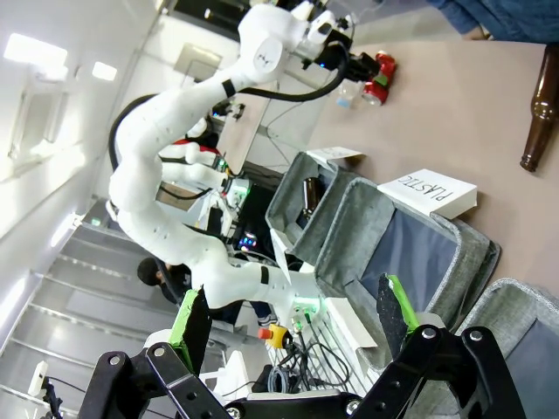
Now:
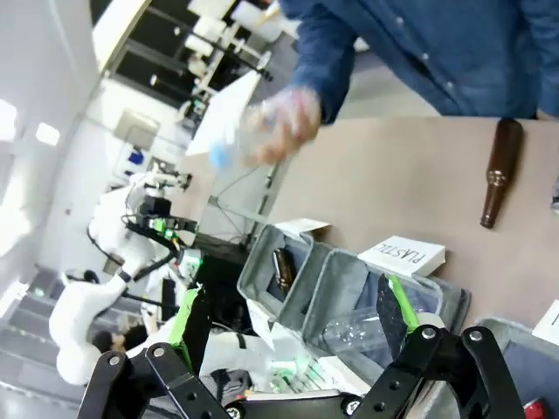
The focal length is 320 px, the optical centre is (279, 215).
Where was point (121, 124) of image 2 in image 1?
[182, 58]
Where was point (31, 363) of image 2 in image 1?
[81, 291]
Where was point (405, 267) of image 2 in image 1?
[427, 204]
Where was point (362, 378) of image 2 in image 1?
[369, 330]
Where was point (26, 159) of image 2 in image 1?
[81, 95]
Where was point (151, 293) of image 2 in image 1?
[201, 222]
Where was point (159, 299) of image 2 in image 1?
[205, 228]
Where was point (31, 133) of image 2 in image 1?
[86, 71]
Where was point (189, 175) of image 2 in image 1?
[242, 104]
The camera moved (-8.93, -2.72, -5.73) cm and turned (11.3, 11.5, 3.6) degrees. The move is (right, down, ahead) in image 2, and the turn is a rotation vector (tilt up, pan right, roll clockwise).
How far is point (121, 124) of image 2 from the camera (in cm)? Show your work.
Match in image 1: (182, 58)
Lens distortion: too large to triangulate
Estimated depth ≈ 513.4 cm
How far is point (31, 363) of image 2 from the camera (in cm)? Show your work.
Match in image 1: (81, 291)
Lens distortion: too large to triangulate
Estimated depth ≈ 289.7 cm
